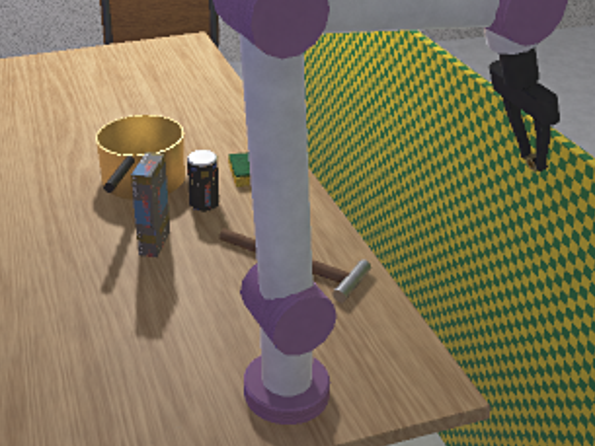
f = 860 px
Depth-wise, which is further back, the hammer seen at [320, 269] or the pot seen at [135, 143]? the pot
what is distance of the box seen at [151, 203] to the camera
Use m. about 1.65 metres
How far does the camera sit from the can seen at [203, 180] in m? about 1.81 metres
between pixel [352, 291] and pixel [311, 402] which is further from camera pixel [352, 291]
